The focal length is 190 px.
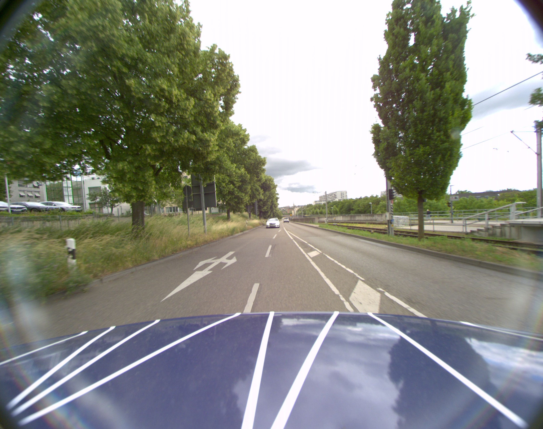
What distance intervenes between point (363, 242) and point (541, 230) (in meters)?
7.84

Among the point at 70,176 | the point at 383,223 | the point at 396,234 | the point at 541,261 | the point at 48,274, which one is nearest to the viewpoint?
the point at 48,274

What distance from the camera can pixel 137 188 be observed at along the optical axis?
6557 millimetres

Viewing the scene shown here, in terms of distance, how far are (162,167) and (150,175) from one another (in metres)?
0.50

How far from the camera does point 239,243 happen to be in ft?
38.8

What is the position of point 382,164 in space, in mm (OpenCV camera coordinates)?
(5433, -2569, 9475)

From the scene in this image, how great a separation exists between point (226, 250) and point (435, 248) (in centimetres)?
867

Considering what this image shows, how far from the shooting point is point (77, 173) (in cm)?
636

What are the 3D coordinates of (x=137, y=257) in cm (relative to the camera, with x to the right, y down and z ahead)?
(-459, 137, 647)

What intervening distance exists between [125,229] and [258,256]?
687cm

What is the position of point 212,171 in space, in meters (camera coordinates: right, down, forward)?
(-2.99, -2.28, 9.55)

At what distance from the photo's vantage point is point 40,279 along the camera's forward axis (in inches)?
136

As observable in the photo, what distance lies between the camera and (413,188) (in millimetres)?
9703

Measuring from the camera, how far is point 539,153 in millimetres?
14304

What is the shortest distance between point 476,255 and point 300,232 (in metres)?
13.1

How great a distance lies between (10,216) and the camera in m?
15.6

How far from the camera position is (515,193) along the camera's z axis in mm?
74095

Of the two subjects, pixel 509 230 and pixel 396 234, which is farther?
pixel 396 234

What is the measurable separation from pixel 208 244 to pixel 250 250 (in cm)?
288

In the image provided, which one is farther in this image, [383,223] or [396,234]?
[383,223]

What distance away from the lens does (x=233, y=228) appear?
15247 millimetres

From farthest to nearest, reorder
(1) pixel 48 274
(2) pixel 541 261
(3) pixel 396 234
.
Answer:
(3) pixel 396 234, (2) pixel 541 261, (1) pixel 48 274

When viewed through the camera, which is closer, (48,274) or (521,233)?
(48,274)
